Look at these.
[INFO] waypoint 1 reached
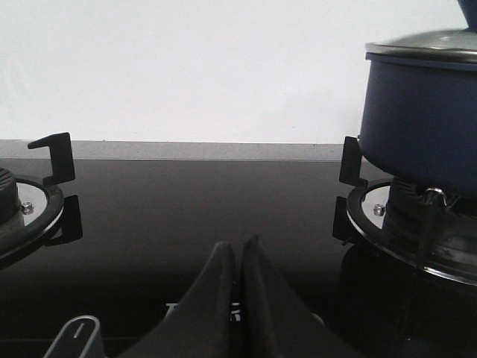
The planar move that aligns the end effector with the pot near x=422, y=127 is 13 centimeters to the right and 1 centimeter up.
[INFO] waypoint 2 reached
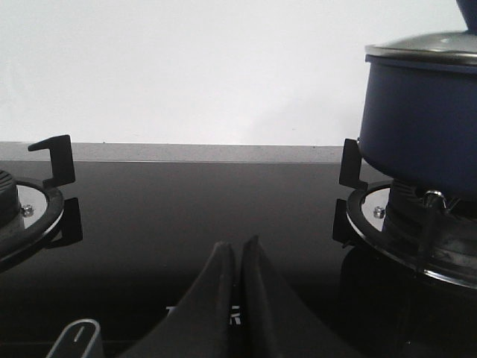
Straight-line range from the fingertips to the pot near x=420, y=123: 19 centimeters.
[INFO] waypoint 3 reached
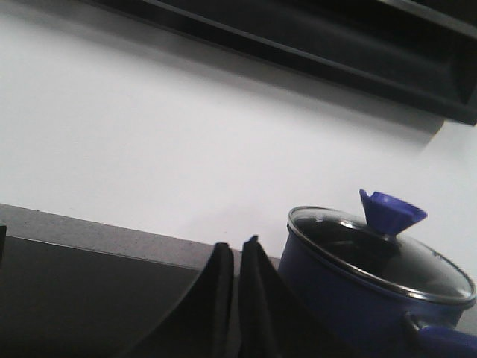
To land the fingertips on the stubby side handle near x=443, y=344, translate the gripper 14 centimeters to the right, 13 centimeters down and 9 centimeters forward.
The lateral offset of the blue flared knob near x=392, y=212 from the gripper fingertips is 13 centimeters to the right.
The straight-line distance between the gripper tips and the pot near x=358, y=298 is 20 centimeters.
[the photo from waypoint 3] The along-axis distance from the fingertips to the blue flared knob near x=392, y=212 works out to 18 centimeters.
